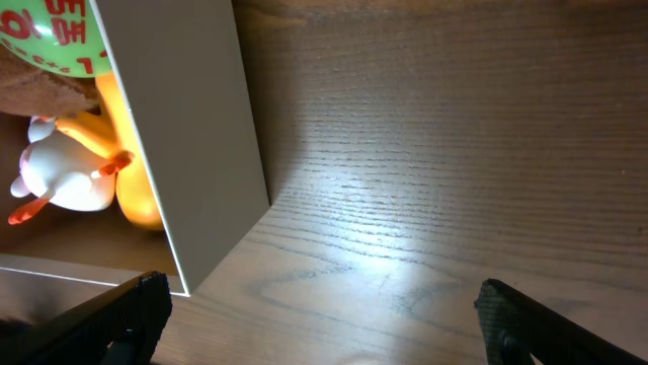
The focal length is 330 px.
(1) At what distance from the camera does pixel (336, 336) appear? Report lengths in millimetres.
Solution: 302 millimetres
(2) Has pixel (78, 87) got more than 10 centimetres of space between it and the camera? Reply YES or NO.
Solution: YES
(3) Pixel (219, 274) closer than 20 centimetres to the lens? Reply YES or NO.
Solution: NO
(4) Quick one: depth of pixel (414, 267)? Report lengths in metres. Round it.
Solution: 0.25 metres
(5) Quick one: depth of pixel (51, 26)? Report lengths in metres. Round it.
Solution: 0.14 metres
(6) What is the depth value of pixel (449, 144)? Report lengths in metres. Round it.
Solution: 0.20 metres
